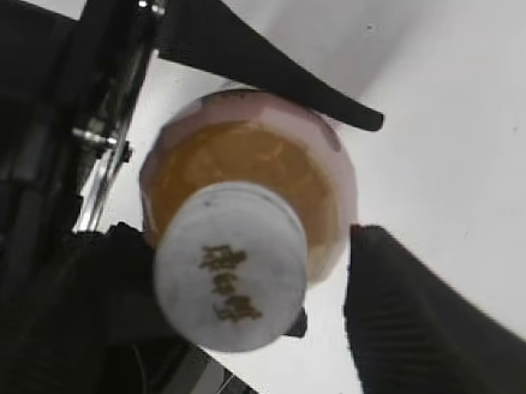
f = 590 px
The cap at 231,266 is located 1.0 centimetres from the end effector's fingertips.
